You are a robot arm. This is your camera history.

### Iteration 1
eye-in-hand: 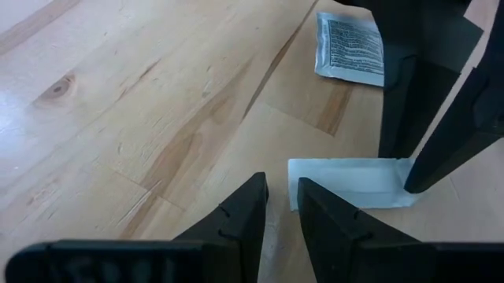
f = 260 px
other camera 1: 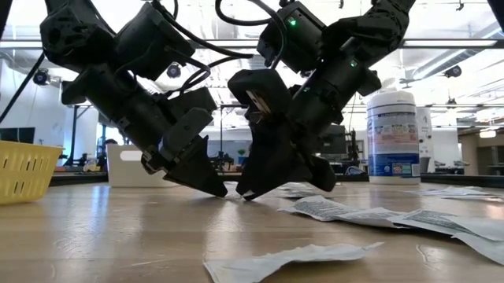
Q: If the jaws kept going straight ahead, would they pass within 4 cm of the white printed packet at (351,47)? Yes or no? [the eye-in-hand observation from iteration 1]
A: no

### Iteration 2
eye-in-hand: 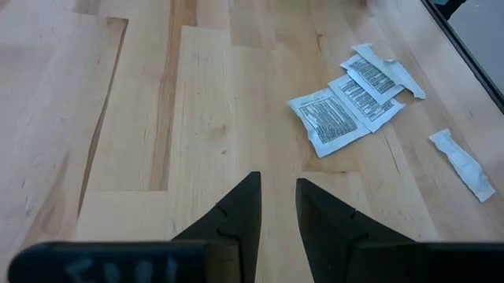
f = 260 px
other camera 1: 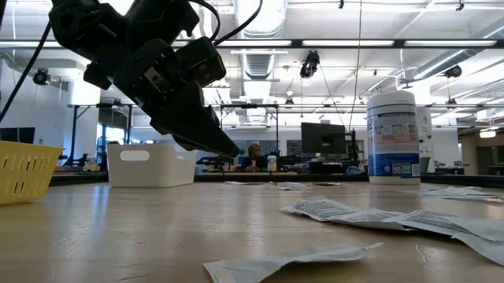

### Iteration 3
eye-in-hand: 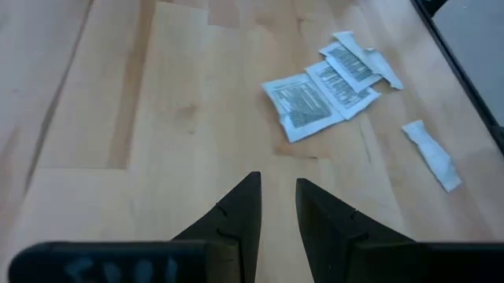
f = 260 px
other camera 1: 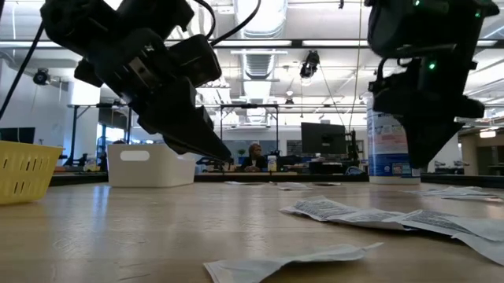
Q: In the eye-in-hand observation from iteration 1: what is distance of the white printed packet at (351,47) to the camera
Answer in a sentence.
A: The z-distance from the camera to the white printed packet at (351,47) is 15.0 cm.
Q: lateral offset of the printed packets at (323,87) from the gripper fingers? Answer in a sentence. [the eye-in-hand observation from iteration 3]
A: The lateral shift required before the jaws line up with the printed packets at (323,87) is 4.7 cm right.
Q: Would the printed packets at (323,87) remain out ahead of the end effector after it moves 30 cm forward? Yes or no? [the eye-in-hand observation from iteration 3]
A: no
